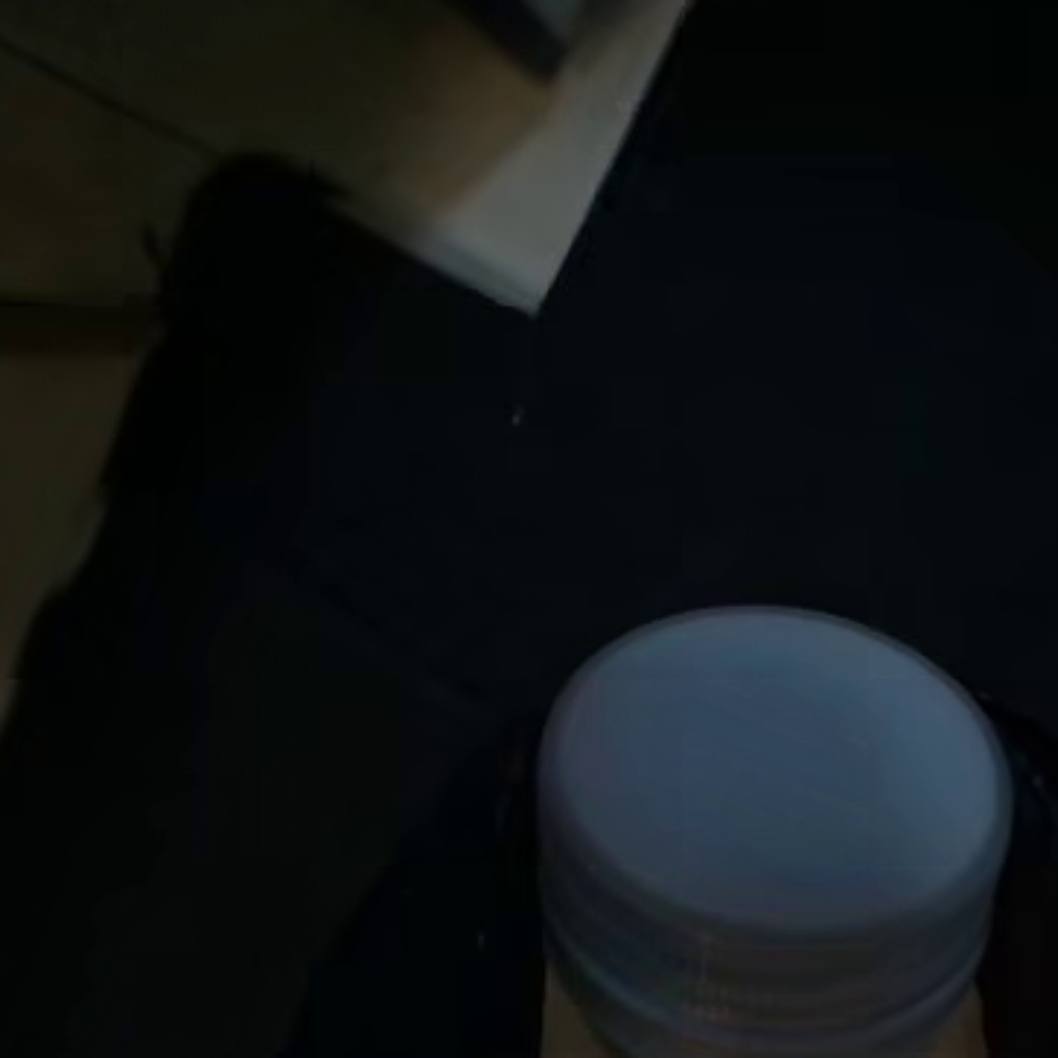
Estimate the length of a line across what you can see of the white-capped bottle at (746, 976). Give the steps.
Real size ≈ 2.9 cm
Opposite edges: (552, 964), (974, 991)
Size in pixels = √((974 − 552)² + (991 − 964)²) = 423 px
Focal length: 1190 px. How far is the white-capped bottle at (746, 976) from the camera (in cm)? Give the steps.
Depth = focal length × real size / size in pixels = 1190 × 2.9 / 423 = 8.2 cm
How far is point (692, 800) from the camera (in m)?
0.080
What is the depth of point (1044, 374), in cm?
50.0
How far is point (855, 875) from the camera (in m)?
0.078
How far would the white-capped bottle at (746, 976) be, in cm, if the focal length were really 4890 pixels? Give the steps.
Depth = focal length × real size / size in pixels = 4890 × 2.9 / 423 = 33.5 cm
